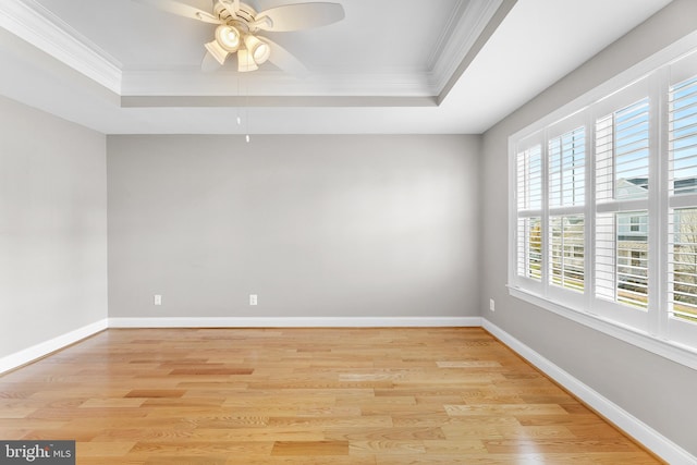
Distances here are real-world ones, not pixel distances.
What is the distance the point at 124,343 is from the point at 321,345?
2105 mm

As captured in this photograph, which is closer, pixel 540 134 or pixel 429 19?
pixel 429 19

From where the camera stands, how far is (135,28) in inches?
101

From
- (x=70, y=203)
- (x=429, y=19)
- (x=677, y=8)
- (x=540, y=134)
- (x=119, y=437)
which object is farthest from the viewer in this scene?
(x=70, y=203)

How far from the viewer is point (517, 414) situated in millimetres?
2275

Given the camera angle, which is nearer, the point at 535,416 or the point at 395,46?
the point at 535,416

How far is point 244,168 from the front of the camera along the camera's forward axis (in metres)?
4.22

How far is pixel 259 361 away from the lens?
10.5 ft

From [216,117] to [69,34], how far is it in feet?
4.07

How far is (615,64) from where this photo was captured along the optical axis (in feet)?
6.93

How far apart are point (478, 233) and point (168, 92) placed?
370 cm

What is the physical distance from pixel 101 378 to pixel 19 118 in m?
2.42

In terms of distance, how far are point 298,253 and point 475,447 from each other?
2.81m

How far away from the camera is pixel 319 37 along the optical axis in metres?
2.65

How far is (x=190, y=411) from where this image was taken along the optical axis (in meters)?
2.33

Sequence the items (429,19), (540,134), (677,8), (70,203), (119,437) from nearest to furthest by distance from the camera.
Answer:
(677,8), (119,437), (429,19), (540,134), (70,203)

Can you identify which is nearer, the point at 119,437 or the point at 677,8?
the point at 677,8

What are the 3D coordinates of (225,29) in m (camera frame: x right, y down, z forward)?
(-0.76, -1.26, 2.16)

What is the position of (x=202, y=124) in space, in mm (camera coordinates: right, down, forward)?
(-1605, -1181, 3793)

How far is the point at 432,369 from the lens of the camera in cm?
297

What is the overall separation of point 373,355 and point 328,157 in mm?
2326

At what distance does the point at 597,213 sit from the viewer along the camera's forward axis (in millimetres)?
2326

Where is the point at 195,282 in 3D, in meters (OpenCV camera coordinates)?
(-1.87, 0.61, 4.23)
